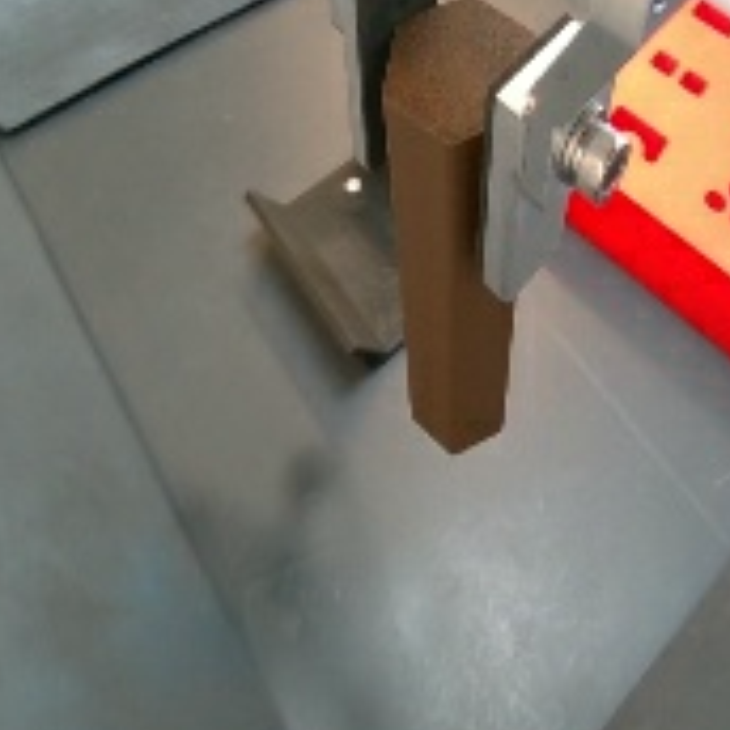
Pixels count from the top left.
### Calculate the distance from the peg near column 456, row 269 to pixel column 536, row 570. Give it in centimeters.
27.0 cm

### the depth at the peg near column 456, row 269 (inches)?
5.6 in

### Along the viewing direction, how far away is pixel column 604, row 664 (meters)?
0.358 m

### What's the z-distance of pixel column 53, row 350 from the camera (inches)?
16.1 in

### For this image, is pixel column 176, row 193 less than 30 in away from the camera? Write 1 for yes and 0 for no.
1

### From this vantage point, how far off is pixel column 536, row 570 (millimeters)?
379 mm

